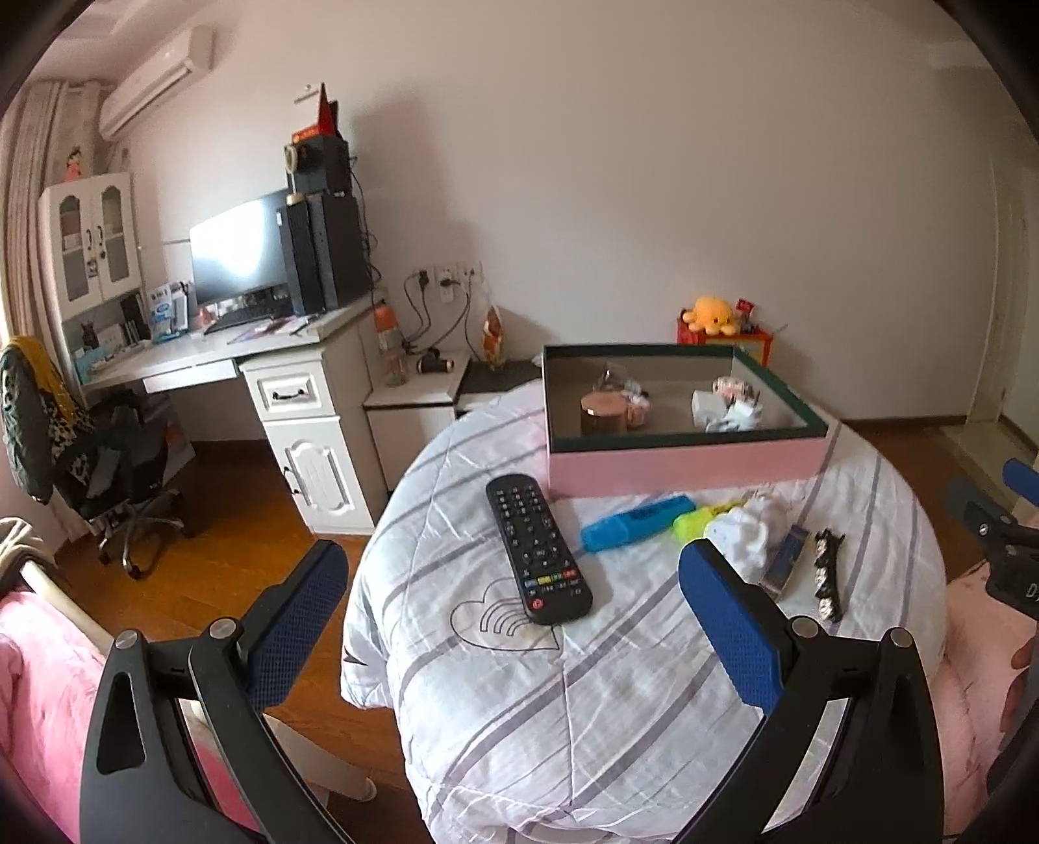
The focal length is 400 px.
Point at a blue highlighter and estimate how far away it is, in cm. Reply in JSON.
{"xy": [622, 528], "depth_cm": 27.7}
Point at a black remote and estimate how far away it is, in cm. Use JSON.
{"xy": [553, 590], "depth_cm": 24.0}
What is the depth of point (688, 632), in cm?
20.6
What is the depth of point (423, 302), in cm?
138.4
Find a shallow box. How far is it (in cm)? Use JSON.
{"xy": [665, 455], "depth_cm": 31.2}
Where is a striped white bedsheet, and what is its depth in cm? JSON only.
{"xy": [597, 728], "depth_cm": 16.2}
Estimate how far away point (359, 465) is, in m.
1.162
